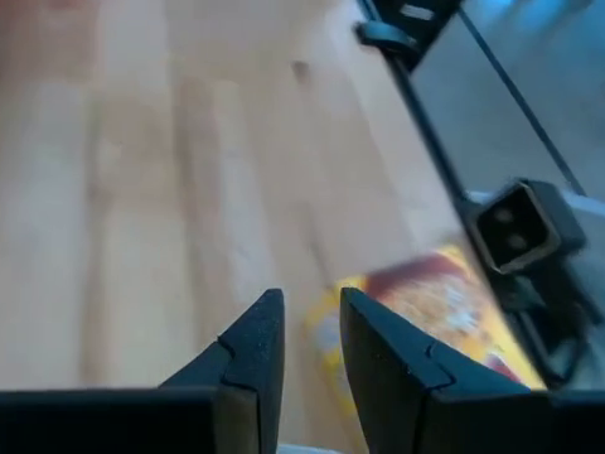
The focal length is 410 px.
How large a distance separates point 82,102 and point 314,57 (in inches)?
7.15

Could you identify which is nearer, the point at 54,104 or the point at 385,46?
the point at 54,104

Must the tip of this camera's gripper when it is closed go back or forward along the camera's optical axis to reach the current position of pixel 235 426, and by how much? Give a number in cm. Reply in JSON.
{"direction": "back", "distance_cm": 6.6}

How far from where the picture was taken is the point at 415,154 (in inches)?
12.00

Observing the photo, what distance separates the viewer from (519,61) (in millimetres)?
2440

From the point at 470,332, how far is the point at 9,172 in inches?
9.00

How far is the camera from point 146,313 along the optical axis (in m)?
0.178

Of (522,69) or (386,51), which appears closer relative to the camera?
(386,51)

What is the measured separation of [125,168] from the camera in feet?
0.702

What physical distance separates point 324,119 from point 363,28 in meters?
0.129

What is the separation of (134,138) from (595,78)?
3.205 m

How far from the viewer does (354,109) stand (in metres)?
0.309

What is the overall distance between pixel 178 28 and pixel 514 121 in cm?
211.7

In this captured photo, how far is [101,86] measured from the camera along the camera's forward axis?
0.779 feet

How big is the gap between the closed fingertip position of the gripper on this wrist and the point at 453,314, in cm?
9.8

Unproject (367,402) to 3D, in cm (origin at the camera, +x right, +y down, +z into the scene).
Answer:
(1.3, 3.6, 8.5)

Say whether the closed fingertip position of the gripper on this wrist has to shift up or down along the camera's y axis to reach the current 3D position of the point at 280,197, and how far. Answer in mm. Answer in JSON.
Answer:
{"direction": "up", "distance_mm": 38}

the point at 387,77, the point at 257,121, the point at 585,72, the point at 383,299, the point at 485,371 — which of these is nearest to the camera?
the point at 485,371

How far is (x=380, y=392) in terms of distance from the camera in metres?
0.077

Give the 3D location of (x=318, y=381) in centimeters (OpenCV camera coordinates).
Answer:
(0.7, 7.2, 19.0)

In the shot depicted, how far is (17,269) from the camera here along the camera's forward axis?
168 mm

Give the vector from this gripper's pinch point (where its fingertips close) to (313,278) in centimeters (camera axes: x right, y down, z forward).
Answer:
(0.4, 0.7, 11.0)

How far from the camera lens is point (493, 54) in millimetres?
2367

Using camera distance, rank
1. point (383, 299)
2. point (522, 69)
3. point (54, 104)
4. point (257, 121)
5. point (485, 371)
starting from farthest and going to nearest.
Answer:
point (522, 69) > point (257, 121) > point (54, 104) > point (383, 299) > point (485, 371)

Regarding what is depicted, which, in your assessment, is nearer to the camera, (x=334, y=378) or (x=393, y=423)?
(x=393, y=423)

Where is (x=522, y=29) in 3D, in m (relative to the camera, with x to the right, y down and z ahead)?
(1.400, -1.261, 2.708)

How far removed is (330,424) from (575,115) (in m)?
2.662
